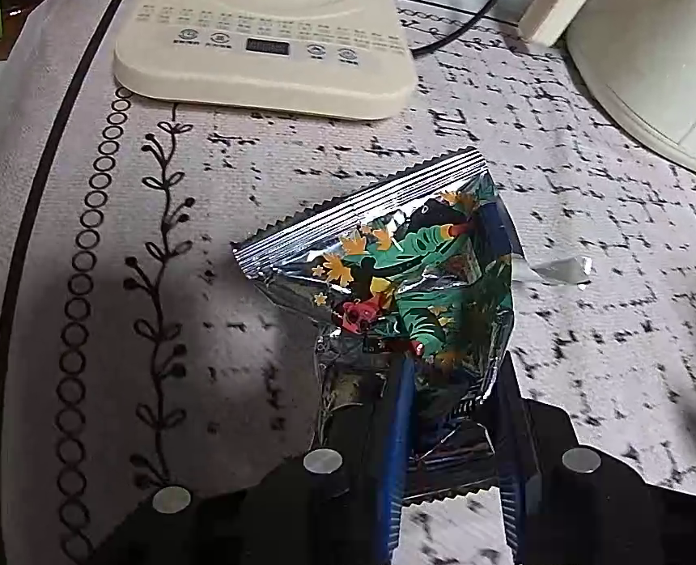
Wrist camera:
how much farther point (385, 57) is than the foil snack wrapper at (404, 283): 0.135 metres
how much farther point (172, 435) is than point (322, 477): 0.081 metres
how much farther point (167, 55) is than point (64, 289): 0.046 metres
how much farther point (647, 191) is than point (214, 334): 0.130 metres
